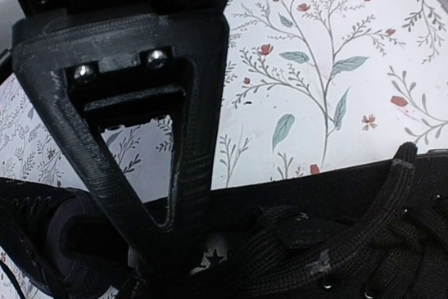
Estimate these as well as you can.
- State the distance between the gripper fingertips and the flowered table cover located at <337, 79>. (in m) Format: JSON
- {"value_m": 0.151}
